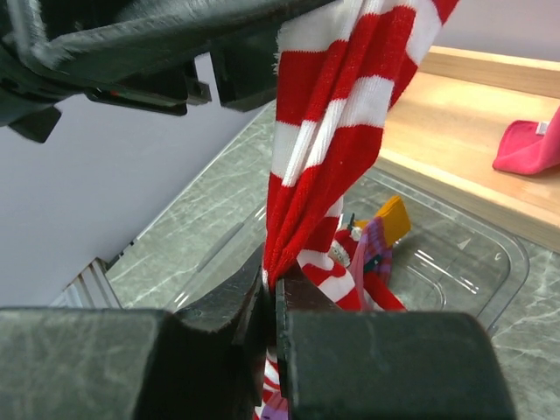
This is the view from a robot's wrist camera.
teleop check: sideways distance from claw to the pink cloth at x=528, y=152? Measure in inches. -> Approximately 12.4 in right.
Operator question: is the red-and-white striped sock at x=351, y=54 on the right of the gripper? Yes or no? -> Yes
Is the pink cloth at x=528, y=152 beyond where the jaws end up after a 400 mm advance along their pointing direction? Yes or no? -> No
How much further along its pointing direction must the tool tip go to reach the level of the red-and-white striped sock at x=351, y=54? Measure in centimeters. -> That'd be 1.3 cm.
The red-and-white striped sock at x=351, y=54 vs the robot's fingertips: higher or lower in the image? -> In the image, the red-and-white striped sock at x=351, y=54 appears higher than the robot's fingertips.
